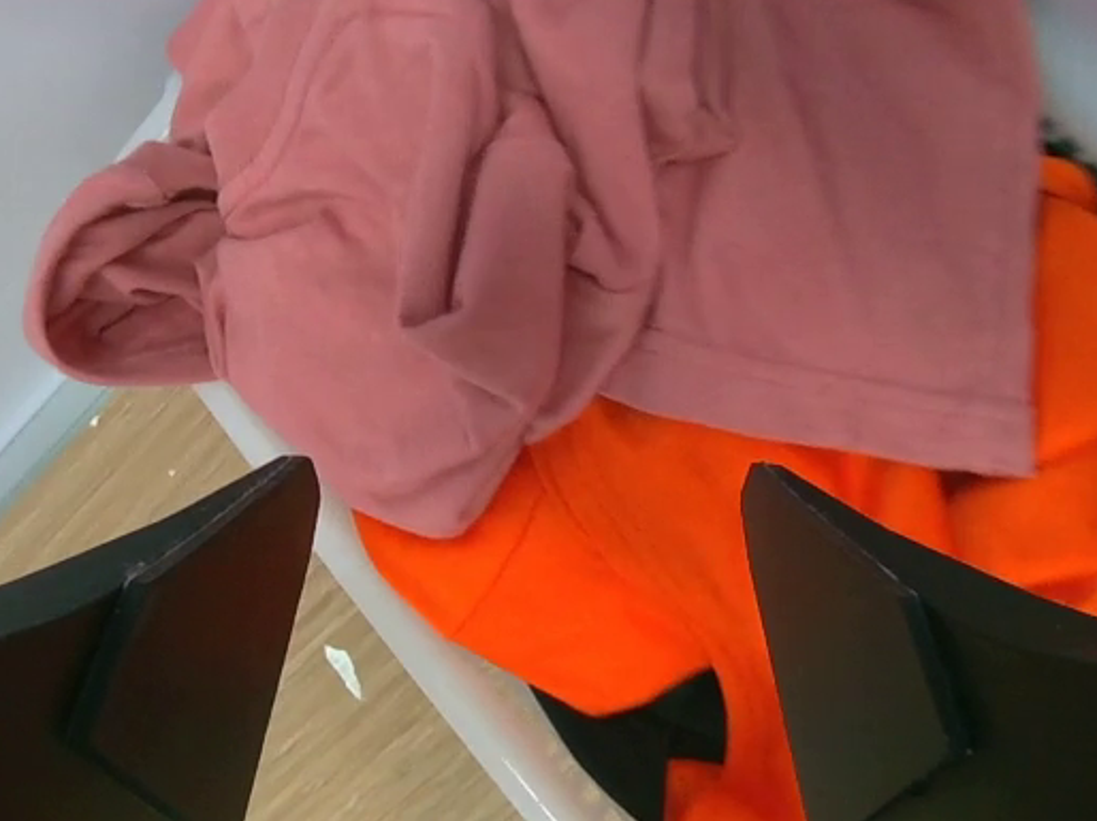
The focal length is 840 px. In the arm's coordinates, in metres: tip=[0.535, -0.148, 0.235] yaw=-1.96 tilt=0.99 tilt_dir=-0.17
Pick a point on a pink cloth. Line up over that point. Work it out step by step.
Pink cloth: at (671, 141)
Going straight down, the gripper lands at: (625, 468)
Error right in the picture ~ 0.018 m
Error up in the picture ~ 0.081 m
Picture right, in the arm's axes = (cos(yaw), sin(yaw)) = (cos(-1.96), sin(-1.96)) = (-0.379, -0.925)
Picture up, in the arm's axes = (-sin(yaw), cos(yaw)) = (0.925, -0.379)
Move = error right * picture right + error up * picture up = 0.018 * (-0.379, -0.925) + 0.081 * (0.925, -0.379) = (0.068, -0.047) m
Goal = tip + move = (0.535, -0.148) + (0.068, -0.047) = (0.603, -0.195) m
Distance to move = sqrt(0.068**2 + (-0.047)**2) = 0.083 m
Already lined up (within 0.02 m)? 0.083 >= 0.02, so no
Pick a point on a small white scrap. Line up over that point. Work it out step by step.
Small white scrap: at (338, 659)
Going straight down, the gripper lands at: (625, 468)
Error right in the picture ~ -0.166 m
Error up in the picture ~ -0.096 m
Picture right, in the arm's axes = (cos(yaw), sin(yaw)) = (cos(-1.96), sin(-1.96)) = (-0.379, -0.925)
Picture up, in the arm's axes = (-sin(yaw), cos(yaw)) = (0.925, -0.379)
Move = error right * picture right + error up * picture up = -0.166 * (-0.379, -0.925) + (-0.096) * (0.925, -0.379) = (-0.026, 0.190) m
Goal = tip + move = (0.535, -0.148) + (-0.026, 0.190) = (0.509, 0.042) m
Distance to move = sqrt((-0.026)**2 + 0.190**2) = 0.192 m
Already lined up (within 0.02 m)? 0.192 >= 0.02, so no
